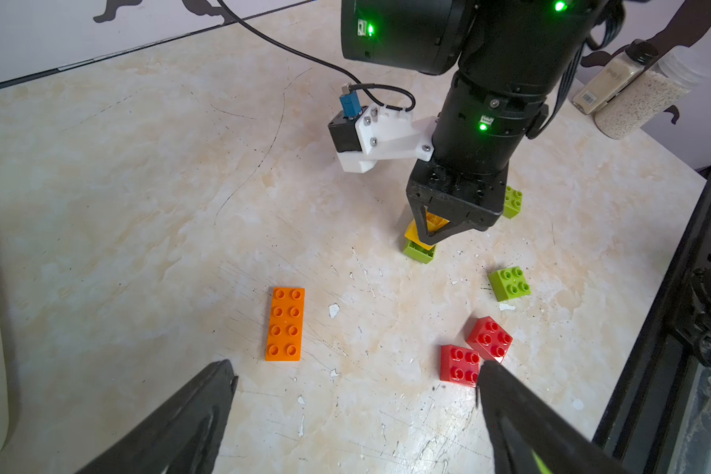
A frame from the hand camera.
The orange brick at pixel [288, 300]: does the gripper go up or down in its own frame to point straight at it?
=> Down
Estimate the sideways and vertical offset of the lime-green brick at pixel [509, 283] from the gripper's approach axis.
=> Right 18.3 centimetres and down 10.5 centimetres
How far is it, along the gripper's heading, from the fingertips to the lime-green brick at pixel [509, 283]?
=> Around 18.2 centimetres
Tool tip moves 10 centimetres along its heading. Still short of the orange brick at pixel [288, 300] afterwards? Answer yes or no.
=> Yes
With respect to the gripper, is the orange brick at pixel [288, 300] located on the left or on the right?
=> Left
